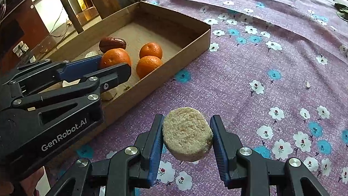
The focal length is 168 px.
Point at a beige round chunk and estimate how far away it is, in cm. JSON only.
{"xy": [188, 134], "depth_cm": 9.6}
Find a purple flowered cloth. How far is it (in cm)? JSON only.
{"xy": [270, 39], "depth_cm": 26.0}
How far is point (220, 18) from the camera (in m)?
0.319
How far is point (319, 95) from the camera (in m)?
0.175
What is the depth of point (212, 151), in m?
0.157
